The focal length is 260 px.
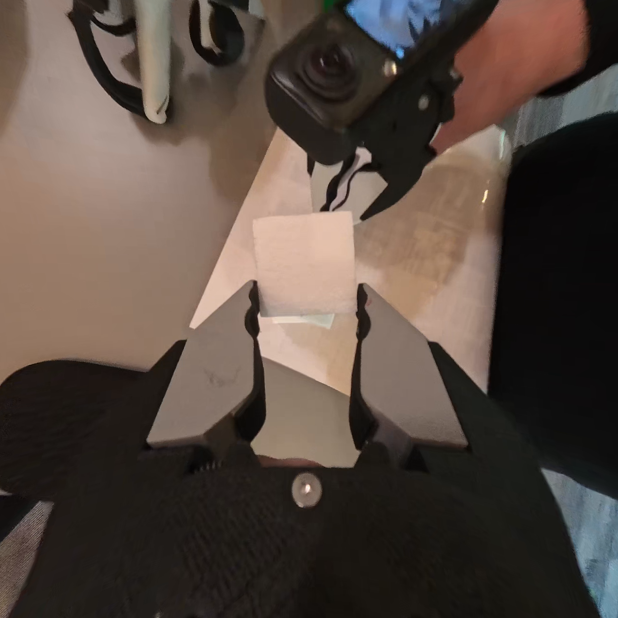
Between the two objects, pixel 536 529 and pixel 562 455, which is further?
pixel 562 455

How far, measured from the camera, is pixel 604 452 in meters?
0.217

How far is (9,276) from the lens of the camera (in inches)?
9.45

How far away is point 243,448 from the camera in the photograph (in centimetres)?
6.0

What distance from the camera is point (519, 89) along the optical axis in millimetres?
159

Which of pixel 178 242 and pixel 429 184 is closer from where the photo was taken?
pixel 178 242

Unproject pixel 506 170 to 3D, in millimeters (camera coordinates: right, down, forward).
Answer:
(226, -158, 296)

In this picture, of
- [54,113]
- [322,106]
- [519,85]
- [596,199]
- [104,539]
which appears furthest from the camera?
[54,113]

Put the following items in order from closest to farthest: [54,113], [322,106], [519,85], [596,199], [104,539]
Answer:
1. [104,539]
2. [322,106]
3. [519,85]
4. [596,199]
5. [54,113]

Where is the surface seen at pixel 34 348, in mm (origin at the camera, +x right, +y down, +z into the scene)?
(-259, 38, 245)

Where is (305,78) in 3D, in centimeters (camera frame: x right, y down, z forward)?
(-0.1, -8.0, 9.0)

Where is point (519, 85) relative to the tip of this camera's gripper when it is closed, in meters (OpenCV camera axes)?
(0.127, -0.120, 0.005)

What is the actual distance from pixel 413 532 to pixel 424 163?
7.22 inches

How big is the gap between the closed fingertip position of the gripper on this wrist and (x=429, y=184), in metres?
0.226

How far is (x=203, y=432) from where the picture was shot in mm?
63

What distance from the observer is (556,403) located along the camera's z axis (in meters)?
0.241

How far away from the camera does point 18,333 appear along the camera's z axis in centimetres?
24.3

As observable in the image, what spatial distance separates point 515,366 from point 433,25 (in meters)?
0.292

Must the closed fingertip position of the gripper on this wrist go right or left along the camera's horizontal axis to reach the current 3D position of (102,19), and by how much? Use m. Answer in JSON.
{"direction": "left", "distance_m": 0.184}

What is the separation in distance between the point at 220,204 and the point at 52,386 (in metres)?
0.227

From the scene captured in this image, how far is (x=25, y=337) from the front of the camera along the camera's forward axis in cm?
24.4

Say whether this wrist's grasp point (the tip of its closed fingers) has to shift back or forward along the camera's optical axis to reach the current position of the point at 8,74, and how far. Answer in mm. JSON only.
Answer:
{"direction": "forward", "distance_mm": 82}

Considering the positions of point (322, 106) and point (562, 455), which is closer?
point (322, 106)

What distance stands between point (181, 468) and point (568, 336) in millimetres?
306

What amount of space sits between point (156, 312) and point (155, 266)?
4.6 centimetres

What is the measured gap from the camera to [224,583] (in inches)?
1.55

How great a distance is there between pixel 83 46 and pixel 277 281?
248mm
